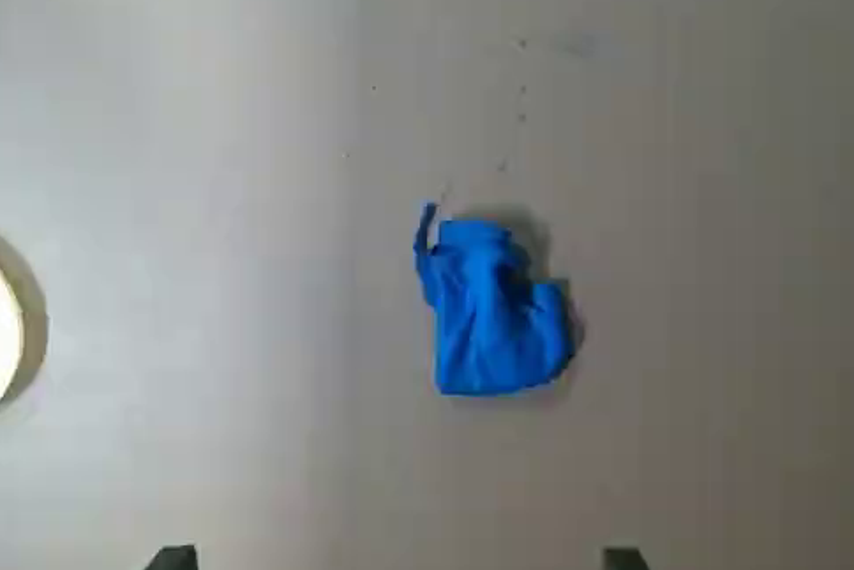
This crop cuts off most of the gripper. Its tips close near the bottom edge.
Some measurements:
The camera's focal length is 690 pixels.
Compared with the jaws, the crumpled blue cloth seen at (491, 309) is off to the right.
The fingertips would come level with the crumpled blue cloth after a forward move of 38 centimeters.
